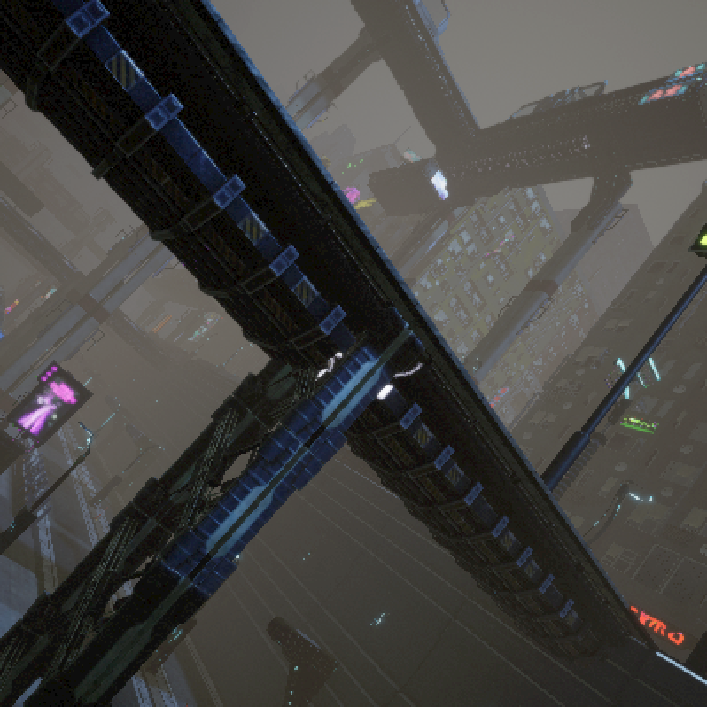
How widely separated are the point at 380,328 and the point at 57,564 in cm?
2036

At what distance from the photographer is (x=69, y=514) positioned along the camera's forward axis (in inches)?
1194

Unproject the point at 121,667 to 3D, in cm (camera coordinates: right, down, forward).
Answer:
(-382, 516, 877)

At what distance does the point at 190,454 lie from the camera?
1163 centimetres

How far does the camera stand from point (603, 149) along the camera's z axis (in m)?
42.0

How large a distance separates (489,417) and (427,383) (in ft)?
5.38

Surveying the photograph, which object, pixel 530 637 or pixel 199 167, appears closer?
pixel 199 167

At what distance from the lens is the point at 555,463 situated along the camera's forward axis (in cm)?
1351

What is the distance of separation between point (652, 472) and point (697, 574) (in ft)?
24.8

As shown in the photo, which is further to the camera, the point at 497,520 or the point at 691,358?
the point at 691,358

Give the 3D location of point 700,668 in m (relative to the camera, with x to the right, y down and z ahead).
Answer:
(9.60, 8.78, 15.34)

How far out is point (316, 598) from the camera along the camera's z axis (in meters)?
25.3

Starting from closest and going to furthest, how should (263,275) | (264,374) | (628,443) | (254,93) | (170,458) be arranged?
(254,93) → (263,275) → (264,374) → (628,443) → (170,458)

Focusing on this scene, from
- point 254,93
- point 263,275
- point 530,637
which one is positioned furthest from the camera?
point 530,637

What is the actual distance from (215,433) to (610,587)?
11.2 metres

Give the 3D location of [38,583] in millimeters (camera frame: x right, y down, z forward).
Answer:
(-11726, 8580, 19989)

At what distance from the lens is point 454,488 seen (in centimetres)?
1223

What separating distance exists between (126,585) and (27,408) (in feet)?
32.8

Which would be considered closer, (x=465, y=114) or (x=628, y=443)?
(x=628, y=443)

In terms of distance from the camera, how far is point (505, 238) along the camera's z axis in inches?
3011

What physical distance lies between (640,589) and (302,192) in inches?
1053

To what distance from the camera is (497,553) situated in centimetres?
1354

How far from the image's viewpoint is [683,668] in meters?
15.1
